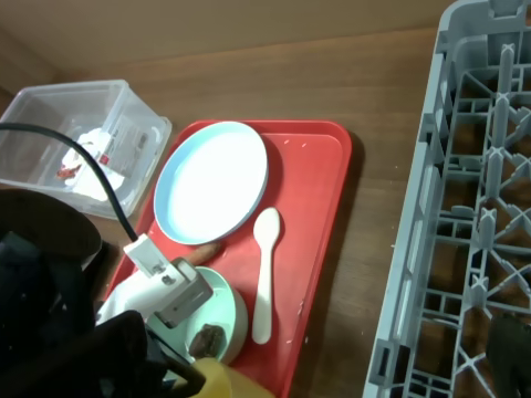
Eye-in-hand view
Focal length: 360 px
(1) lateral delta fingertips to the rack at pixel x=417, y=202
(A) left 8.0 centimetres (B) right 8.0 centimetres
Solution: (B)
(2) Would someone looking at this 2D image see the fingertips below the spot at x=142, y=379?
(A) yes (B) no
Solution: (B)
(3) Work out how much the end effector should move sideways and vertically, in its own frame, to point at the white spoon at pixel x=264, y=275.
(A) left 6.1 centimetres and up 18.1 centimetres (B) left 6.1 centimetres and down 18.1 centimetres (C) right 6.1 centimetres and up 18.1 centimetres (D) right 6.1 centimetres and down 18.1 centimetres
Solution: (B)
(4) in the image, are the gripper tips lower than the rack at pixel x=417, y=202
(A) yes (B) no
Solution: (A)
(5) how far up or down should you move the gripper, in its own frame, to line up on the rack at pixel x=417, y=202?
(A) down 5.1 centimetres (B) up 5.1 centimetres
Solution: (A)
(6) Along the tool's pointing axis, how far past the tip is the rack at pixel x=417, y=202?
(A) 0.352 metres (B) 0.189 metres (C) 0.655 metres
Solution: (B)
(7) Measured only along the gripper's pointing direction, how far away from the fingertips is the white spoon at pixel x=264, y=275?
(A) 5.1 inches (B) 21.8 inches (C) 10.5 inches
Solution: (C)
